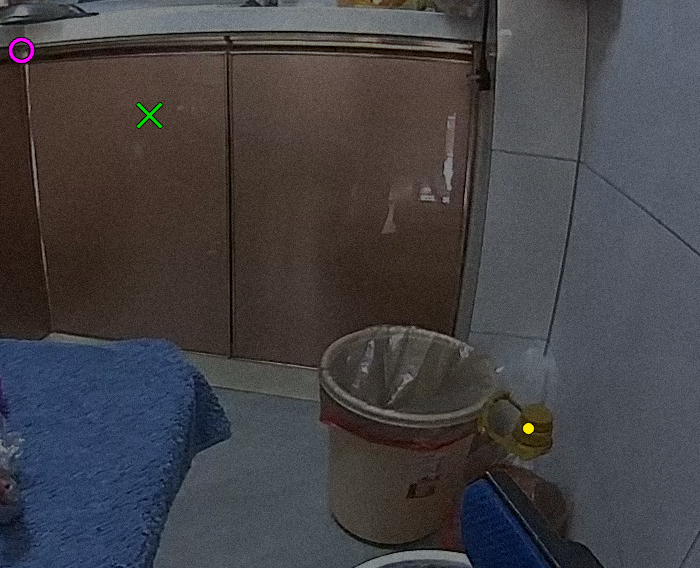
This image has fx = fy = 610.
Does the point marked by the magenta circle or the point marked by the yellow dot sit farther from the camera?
point marked by the magenta circle
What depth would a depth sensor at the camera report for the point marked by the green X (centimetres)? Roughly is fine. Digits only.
111
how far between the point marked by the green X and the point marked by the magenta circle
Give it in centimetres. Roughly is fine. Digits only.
32
